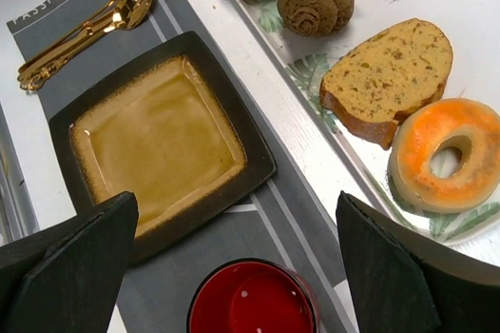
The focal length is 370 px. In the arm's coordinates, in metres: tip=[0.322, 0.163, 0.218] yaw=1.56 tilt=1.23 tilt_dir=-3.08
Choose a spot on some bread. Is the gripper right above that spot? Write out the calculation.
Bread: pixel (387, 75)
Spot straight below the gripper: (291, 251)
Gap right in the picture ≈ 0.094 m
Gap up in the picture ≈ 0.148 m
Picture right, in the arm's axes = (cos(yaw), sin(yaw)) = (cos(1.56), sin(1.56)) = (0.011, 1.000)
Picture up, in the arm's axes = (-sin(yaw), cos(yaw)) = (-1.000, 0.011)
Move = gap right * picture right + gap up * picture up = 0.094 * (0.011, 1.000) + 0.148 * (-1.000, 0.011) = (-0.147, 0.096) m
Target = tip + move = (0.322, 0.163) + (-0.147, 0.096) = (0.175, 0.259) m
Length of the move = sqrt((-0.147)^2 + 0.096^2) = 0.176 m
Lined up (within 0.02 m)? 0.176 >= 0.02, so no
